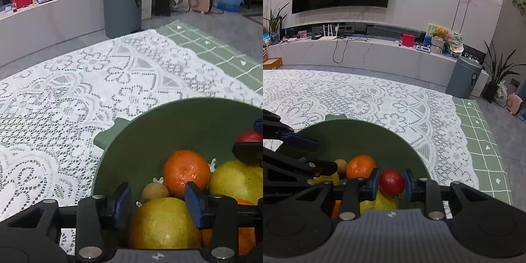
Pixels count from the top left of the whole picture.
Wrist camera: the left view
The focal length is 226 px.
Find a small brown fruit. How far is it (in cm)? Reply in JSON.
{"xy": [154, 192], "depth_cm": 20.1}
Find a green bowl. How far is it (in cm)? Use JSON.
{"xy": [125, 149], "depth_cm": 18.0}
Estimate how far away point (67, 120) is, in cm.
29.3
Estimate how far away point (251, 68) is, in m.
0.411
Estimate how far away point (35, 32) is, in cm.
116.6
